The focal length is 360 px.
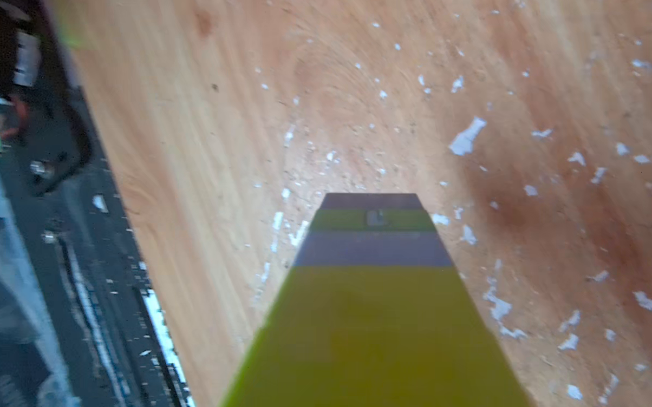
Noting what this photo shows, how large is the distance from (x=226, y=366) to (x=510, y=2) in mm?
253

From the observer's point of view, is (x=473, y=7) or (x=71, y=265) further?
(x=71, y=265)

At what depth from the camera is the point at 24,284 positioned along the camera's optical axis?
341 millimetres

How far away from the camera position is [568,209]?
0.152 m

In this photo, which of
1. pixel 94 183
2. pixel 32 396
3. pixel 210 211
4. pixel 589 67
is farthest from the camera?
pixel 32 396

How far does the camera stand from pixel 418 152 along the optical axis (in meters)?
0.182

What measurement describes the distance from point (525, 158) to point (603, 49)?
5.2cm

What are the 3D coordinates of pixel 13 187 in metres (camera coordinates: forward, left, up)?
(0.340, 0.256, 0.012)

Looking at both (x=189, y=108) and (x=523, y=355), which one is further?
(x=189, y=108)

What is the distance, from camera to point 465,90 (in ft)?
0.558

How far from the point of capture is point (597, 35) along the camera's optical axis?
5.67 inches

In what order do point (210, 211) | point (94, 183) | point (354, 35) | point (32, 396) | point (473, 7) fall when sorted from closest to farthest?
point (473, 7) < point (354, 35) < point (210, 211) < point (94, 183) < point (32, 396)

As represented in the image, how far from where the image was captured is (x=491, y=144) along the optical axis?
16.6 centimetres

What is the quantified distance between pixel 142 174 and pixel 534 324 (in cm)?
26.0

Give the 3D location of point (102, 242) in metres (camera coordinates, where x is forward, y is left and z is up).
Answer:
(0.295, 0.163, -0.028)

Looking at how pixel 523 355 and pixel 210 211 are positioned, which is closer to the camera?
pixel 523 355

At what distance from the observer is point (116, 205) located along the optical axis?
0.287 metres

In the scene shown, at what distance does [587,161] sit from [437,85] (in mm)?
76

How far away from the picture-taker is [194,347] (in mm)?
258

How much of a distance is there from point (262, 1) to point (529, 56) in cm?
15.1

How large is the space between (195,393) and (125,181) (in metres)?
0.146

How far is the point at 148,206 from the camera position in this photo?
27.0 cm

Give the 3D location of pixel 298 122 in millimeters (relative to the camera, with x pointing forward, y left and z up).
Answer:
(213, 14, 43)
